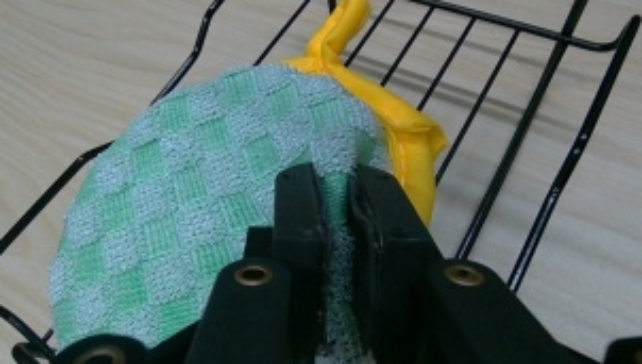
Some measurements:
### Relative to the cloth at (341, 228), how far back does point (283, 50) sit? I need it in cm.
14.5

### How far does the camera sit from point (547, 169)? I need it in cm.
19.2

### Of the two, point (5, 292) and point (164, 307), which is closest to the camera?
point (164, 307)

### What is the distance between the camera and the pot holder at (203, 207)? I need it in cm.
11.9

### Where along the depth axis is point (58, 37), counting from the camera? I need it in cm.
27.8

